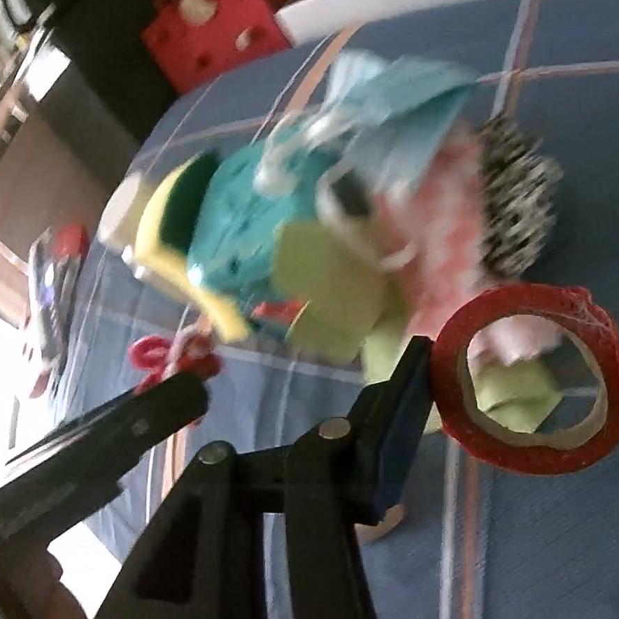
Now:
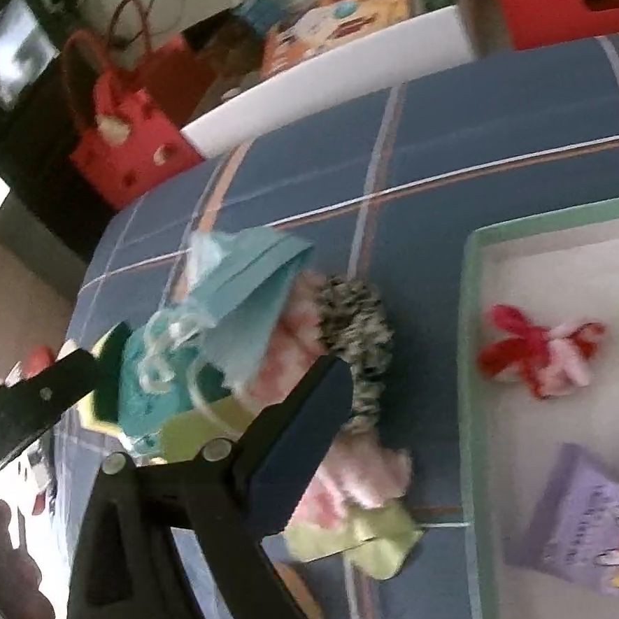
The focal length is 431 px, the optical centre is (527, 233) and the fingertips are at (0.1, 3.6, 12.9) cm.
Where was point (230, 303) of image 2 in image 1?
[404, 102]
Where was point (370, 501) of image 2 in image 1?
[523, 348]
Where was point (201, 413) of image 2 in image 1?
[329, 227]
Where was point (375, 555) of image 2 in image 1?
[498, 426]
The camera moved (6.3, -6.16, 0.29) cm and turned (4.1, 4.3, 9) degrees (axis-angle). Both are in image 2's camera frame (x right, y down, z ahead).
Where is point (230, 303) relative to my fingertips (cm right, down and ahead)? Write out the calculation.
Same point in image 1: (404, 102)
Lens distortion: too large to triangulate
Estimated depth ≈ 15.4 cm
Right of the camera ≈ -13.0 cm
Down from the camera ≈ 3.1 cm
Offset = (right, down, depth) − fingertips = (-13.0, 3.1, 15.4) − (0.1, 3.6, 12.9) = (-13.1, -0.5, 2.5) cm
Between the fingers? no
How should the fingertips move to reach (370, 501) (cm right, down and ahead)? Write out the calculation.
Same point in image 1: (523, 348)
Lens distortion: too large to triangulate
Estimated depth ≈ 15.5 cm
Right of the camera ≈ -7.0 cm
Down from the camera ≈ 11.9 cm
Offset = (right, down, depth) − fingertips = (-7.0, 11.9, 15.5) − (0.1, 3.6, 12.9) = (-7.1, 8.3, 2.6) cm
Between the fingers? no
